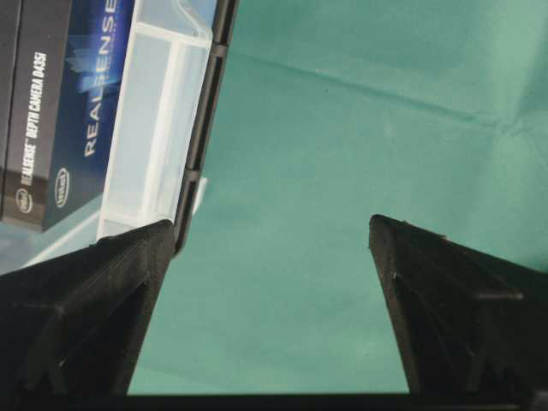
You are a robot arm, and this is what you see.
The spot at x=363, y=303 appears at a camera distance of 382 mm.
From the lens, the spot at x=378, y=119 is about 342 mm away.
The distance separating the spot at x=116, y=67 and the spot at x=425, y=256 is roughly 230 mm.
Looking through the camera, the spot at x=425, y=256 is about 115 mm away.
